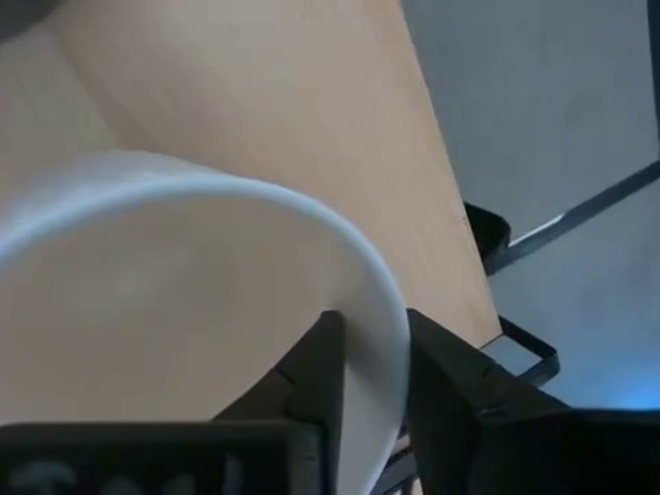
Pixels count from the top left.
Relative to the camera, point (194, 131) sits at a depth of 0.144 m.
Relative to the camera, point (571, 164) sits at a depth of 1.431 m.
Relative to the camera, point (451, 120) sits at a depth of 1.237 m.
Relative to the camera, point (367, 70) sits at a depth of 0.156 m.
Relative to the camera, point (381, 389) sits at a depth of 0.099 m.
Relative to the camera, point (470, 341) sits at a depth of 0.210 m.
